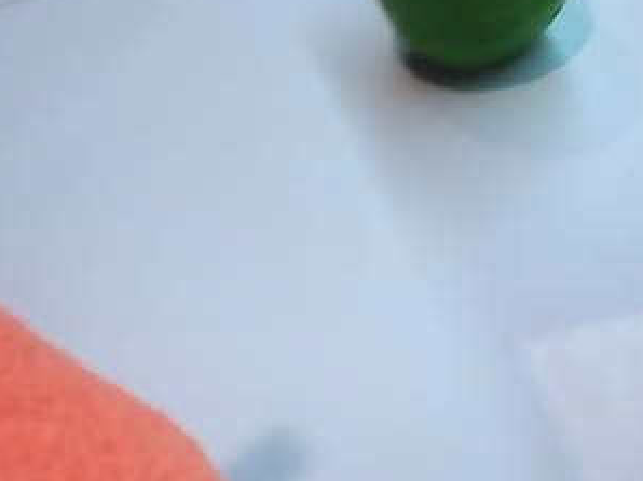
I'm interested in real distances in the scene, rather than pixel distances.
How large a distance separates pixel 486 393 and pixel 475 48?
0.479 ft

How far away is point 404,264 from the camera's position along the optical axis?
0.339 metres

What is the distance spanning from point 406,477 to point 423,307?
65 millimetres

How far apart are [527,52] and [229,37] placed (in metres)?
0.132

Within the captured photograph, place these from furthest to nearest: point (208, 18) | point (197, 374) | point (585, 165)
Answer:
1. point (208, 18)
2. point (585, 165)
3. point (197, 374)

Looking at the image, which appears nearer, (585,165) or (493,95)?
(585,165)

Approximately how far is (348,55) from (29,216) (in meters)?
0.147

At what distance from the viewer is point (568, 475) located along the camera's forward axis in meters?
0.273

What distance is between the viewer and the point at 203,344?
1.082 feet

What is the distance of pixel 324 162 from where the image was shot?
1.254 feet

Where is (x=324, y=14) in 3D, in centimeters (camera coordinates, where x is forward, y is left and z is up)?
(44.9, -0.2, 9.9)

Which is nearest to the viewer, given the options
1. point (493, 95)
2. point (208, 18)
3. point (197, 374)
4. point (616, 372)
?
point (616, 372)

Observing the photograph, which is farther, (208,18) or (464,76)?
(208,18)

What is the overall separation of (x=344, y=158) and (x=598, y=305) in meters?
0.119

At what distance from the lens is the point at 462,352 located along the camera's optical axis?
309 millimetres

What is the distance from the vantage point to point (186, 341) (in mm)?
332

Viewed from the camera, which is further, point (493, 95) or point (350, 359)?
point (493, 95)

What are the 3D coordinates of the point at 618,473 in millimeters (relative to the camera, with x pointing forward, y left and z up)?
(270, -84, -66)

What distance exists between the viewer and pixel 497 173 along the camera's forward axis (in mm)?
362

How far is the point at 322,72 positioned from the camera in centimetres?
42.1

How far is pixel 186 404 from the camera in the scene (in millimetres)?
314

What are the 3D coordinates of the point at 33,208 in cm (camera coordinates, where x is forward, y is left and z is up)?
(39.3, 11.2, 1.2)
